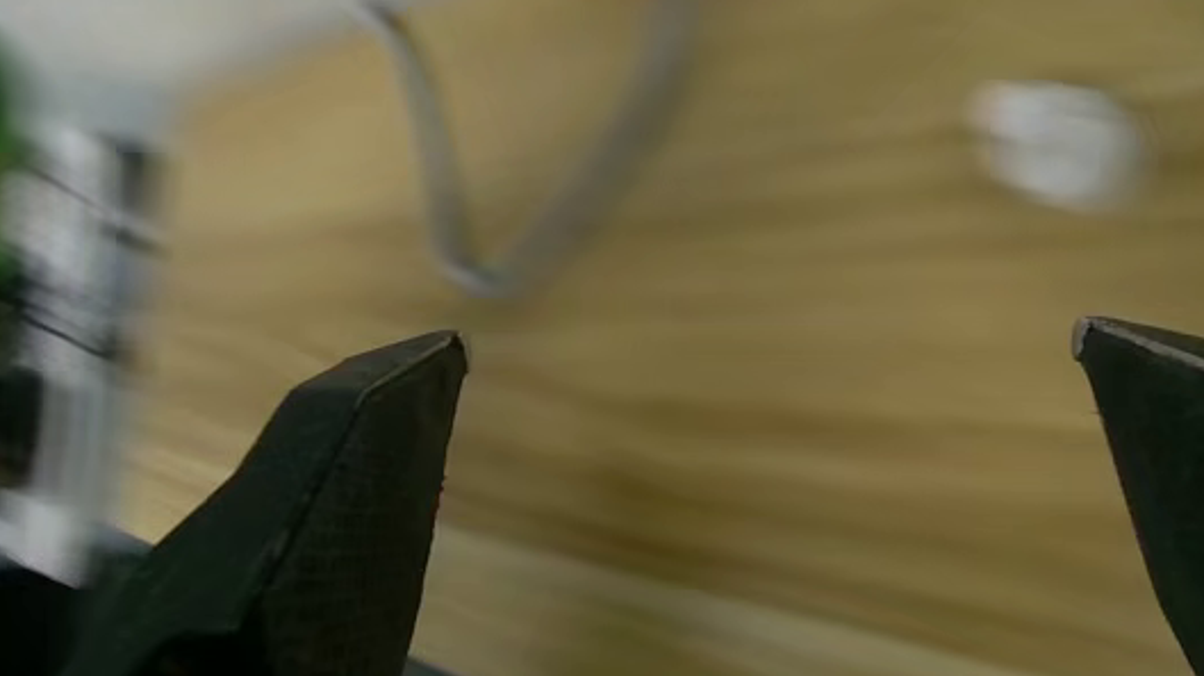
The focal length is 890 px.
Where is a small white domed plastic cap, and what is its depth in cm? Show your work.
Pixel: (1059, 142)
Edge pixels: (978, 131), (1144, 159)
Span in the image = √((1144 − 978)² + (159 − 131)²) = 168 px
True span ≈ 4.1 cm
Depth = focal length × true span / span in the image = 890 × 4.1 / 168 = 21.7 cm
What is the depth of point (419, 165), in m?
0.43
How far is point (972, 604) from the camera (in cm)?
21.5
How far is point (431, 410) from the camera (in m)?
0.09
